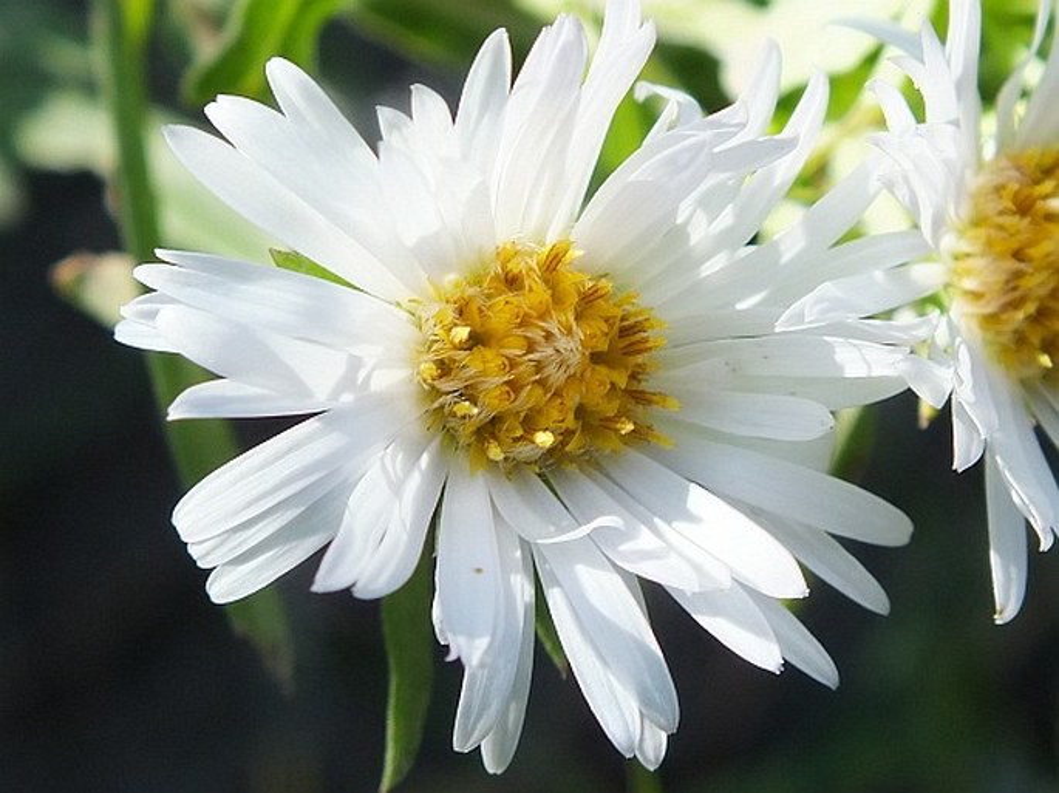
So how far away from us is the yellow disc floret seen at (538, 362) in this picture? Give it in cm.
Approximately 10.3 centimetres
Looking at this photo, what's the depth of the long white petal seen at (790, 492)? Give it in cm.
Approximately 10.0 centimetres
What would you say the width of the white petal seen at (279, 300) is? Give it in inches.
Approximately 0.1 inches
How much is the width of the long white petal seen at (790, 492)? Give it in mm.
Approximately 2 millimetres
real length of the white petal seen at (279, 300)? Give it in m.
Approximately 0.011 metres
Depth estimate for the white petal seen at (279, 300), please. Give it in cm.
Approximately 9.3 centimetres
